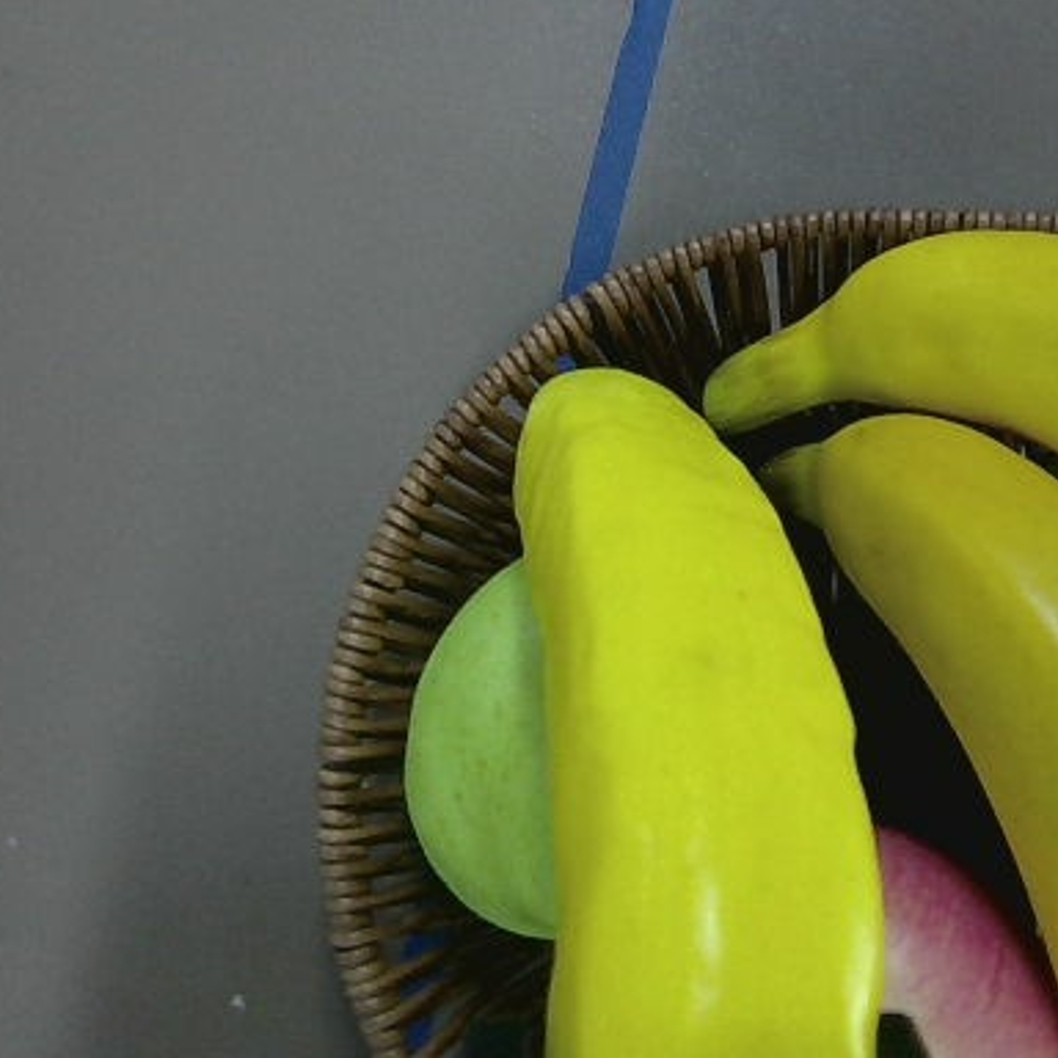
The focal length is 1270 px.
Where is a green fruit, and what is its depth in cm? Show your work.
Pixel: (475, 748)
Edge pixels: (466, 602), (485, 918)
Apparent size = √((485 − 466)² + (918 − 602)²) = 317 px
Actual size ≈ 5.3 cm
Distance from the camera = focal length × actual size / apparent size = 1270 × 5.3 / 317 = 21.2 cm
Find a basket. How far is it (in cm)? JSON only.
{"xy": [439, 976], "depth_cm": 25.0}
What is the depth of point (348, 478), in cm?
30.7
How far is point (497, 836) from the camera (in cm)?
20.8
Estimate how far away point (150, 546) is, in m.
0.306
